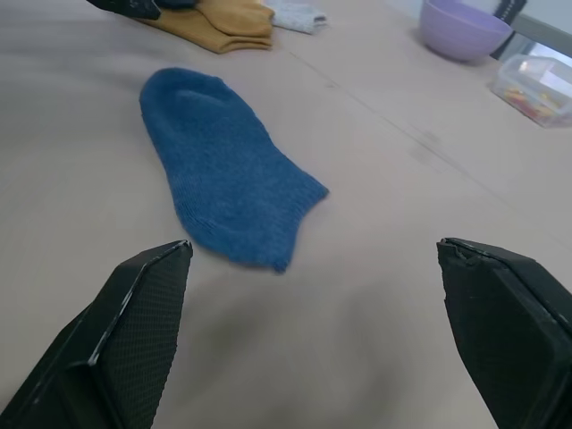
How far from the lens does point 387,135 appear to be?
293 mm

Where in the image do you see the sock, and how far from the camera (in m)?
(223, 170), 0.206 m

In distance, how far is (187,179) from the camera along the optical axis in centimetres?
19.3

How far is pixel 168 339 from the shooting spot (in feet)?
0.269

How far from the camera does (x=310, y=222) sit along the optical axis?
194 millimetres

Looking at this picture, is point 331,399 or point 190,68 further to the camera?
point 190,68

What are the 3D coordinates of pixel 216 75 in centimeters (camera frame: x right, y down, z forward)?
(-5.4, -11.7, 29.6)

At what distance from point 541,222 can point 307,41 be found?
0.301 m

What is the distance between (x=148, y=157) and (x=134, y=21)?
21.1 cm

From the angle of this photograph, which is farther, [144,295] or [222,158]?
[222,158]

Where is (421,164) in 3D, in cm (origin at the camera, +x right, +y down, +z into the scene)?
(10.9, -3.9, 27.3)

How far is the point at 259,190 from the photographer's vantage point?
0.654 ft

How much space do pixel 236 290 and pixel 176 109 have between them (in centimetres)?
14.0

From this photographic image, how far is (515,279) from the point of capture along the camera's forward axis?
0.070 metres

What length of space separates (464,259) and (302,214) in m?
0.114

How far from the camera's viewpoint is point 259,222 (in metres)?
0.181

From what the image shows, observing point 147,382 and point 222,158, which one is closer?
point 147,382

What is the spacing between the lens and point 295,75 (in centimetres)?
33.3
